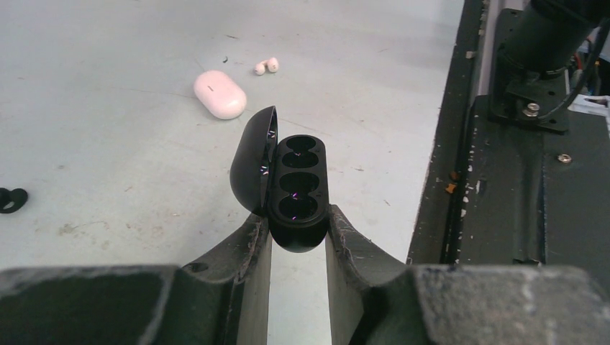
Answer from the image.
What's the depth of the open black charging case located at column 297, row 182 in this frame?
1. 437 mm 2. 136 mm 3. 244 mm
Answer: 2.
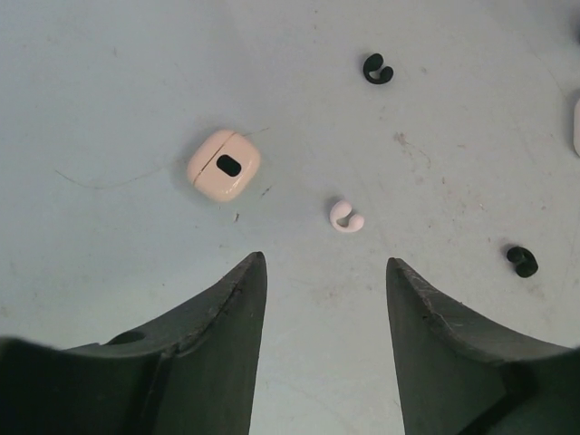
What's the depth of pixel column 65, row 159 in this frame?
1. 209 mm 2. 320 mm
Answer: 2.
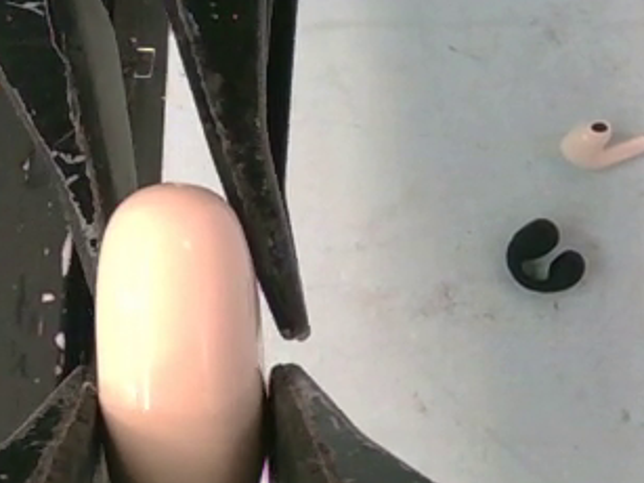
What's the depth of pixel column 317, row 469 in this frame?
1. 362 mm 2. 98 mm 3. 51 mm 4. 189 mm
Answer: 2.
